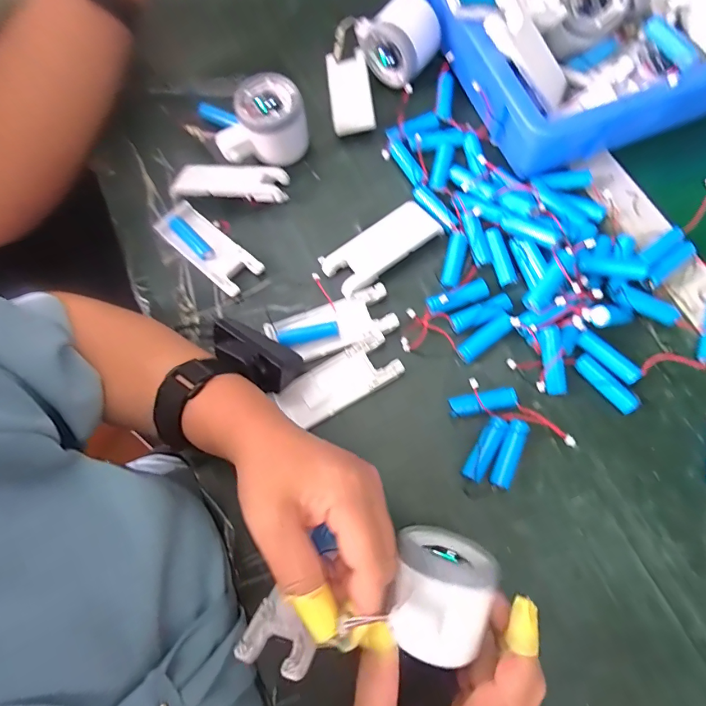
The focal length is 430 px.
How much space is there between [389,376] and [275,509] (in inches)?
6.02

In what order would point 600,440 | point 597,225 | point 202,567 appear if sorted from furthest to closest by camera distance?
point 597,225 > point 600,440 > point 202,567

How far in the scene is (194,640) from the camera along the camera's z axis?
0.245 m

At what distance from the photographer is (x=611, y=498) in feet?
1.017

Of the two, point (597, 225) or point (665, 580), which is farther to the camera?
point (597, 225)

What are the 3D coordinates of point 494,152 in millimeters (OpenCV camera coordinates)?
(136, -192, 409)

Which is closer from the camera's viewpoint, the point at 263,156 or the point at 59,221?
the point at 263,156

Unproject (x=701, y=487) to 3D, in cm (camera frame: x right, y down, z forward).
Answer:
(24.8, 9.6, 30.6)

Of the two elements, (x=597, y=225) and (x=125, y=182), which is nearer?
(x=597, y=225)

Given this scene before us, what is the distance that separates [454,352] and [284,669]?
239 mm

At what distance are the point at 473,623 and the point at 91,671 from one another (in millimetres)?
189

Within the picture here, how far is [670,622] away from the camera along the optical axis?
0.285 meters

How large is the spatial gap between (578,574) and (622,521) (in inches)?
1.97

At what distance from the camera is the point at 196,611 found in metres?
0.256

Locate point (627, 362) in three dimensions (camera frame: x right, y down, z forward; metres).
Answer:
(0.208, 0.007, 0.325)

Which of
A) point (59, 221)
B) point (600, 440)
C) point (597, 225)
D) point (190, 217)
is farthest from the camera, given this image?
point (59, 221)

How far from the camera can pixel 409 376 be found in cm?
35.4

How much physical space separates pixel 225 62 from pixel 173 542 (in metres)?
0.507

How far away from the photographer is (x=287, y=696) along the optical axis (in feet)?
0.941

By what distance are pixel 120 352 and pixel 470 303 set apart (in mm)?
269

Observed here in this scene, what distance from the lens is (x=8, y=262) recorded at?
1.489 feet

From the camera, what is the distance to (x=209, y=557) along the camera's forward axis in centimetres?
28.5

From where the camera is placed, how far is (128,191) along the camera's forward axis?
42.1 cm
